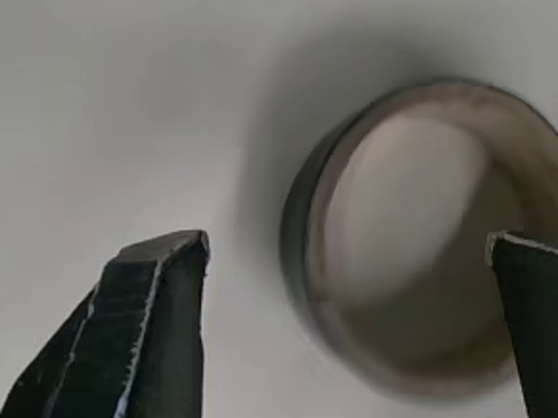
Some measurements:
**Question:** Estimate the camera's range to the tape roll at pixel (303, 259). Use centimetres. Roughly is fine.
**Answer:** About 12 centimetres.

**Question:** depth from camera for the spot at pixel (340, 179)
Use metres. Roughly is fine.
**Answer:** Roughly 0.12 metres.

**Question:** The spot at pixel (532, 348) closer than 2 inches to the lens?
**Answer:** Nope

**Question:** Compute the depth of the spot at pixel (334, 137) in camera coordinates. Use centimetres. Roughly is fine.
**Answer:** Roughly 13 centimetres from the viewpoint.

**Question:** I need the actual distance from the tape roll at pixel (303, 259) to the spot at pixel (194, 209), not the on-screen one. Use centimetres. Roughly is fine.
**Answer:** Roughly 2 centimetres in a straight line.

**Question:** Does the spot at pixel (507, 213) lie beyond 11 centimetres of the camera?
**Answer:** Yep

